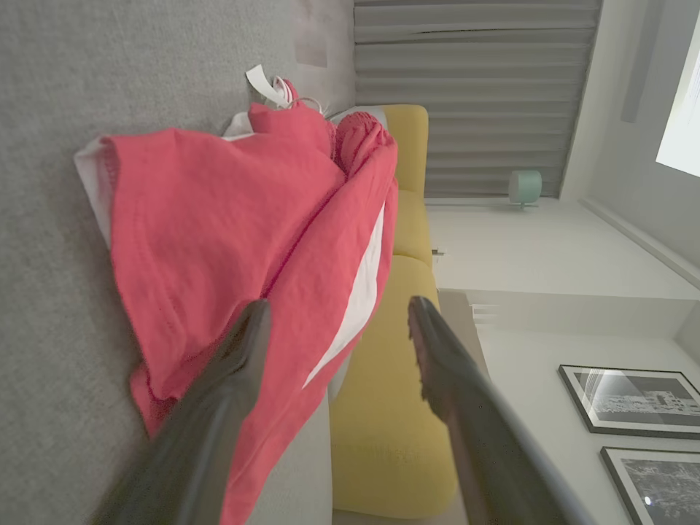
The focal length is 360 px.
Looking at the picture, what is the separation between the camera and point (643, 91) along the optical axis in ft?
9.556

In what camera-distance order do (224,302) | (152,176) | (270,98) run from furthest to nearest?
(270,98) > (224,302) > (152,176)

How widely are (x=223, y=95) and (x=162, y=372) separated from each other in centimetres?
15.0

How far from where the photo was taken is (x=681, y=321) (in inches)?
80.34

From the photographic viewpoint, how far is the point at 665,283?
2152 millimetres

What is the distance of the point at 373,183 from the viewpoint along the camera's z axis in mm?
221

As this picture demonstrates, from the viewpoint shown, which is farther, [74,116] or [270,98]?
[270,98]

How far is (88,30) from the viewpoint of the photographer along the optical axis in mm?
113

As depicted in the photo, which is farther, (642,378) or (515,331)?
(515,331)

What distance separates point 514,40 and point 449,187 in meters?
1.387

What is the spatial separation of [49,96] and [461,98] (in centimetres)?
385.6

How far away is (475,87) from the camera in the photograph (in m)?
3.398

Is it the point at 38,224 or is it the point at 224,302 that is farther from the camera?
the point at 224,302

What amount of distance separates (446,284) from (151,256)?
2.147 m

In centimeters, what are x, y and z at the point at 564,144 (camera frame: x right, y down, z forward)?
(207.1, -114.1, 353.0)

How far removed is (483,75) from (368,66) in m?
1.056

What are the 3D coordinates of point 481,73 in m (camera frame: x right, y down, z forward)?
(1.202, -1.733, 3.343)

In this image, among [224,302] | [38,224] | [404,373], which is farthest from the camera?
[404,373]

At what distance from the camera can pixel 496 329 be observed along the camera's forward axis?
2.195 meters

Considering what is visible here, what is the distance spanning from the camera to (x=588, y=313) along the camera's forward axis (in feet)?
6.859

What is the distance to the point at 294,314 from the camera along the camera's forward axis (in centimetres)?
17.1

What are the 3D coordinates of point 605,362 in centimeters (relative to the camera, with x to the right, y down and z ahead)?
(139.8, 54.6, 194.1)

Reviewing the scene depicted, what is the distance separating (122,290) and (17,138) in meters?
0.053
